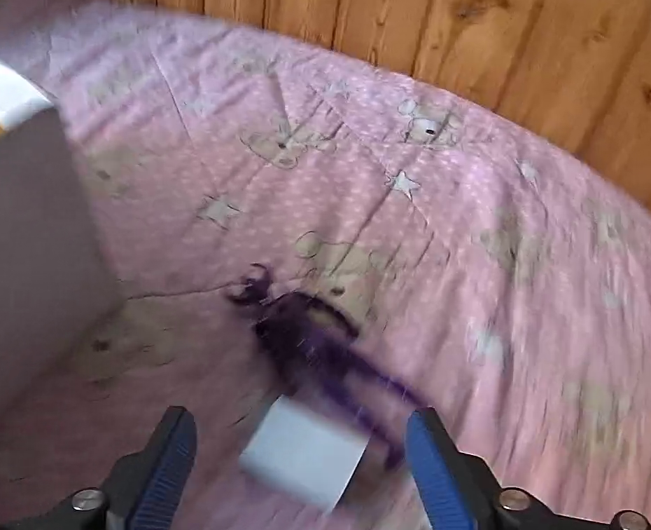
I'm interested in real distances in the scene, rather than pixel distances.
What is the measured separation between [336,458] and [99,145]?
0.948ft

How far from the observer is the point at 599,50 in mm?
282

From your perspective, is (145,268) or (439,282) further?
(439,282)

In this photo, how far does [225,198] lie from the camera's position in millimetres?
281

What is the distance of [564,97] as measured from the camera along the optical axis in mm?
330

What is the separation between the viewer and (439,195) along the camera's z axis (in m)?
0.314

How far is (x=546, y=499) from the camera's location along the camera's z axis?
0.606ft

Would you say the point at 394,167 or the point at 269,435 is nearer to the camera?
the point at 269,435

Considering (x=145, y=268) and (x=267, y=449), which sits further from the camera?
(x=145, y=268)

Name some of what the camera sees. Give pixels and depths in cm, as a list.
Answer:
- small white block (300,451): 16.9 cm

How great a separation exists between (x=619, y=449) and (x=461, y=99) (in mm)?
337

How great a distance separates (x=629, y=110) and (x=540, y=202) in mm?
131

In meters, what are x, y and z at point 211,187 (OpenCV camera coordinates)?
(-0.077, -0.054, 0.286)

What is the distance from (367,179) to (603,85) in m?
0.239

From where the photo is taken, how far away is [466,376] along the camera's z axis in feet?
0.738

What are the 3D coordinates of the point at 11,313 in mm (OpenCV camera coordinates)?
(-129, 17, 143)

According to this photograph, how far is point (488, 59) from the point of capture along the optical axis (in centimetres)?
34.5

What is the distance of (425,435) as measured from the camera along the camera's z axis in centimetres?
9.5
